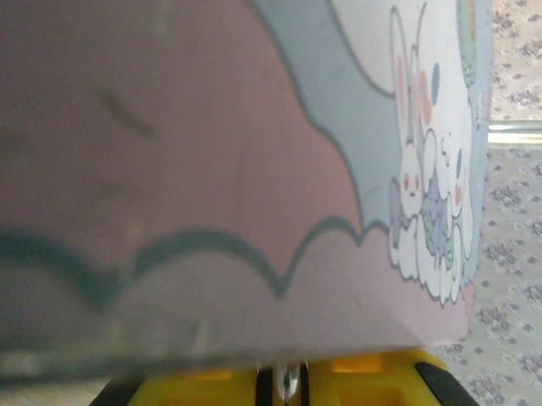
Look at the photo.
Input: Who is nearer to the camera, pixel <51, 157> or pixel <501, 90>?
Output: Pixel <51, 157> is closer to the camera.
Input: Can you estimate how far pixel <453, 351> is from pixel <16, 216>?
Output: Best guess: 25.3 inches.
Input: From where this photo was taken, how far away is pixel <181, 310>?
Output: It's 1.9 inches away.
Input: How far is pixel <453, 351> from where the picture was taken?
Output: Somewhere near 21.1 inches.
Input: Quick check: how far is pixel <58, 187> from pixel <181, 310>?
Output: Close to 0.9 inches.
Input: distance from camera to pixel <426, 359>?
Output: 2.5 inches from the camera.
Input: Give the 3D distance separating pixel <51, 157> and pixel <501, 90>.
Output: 27.4 inches or so.
Input: depth from camera for pixel <16, 216>
Output: About 1.5 inches from the camera.
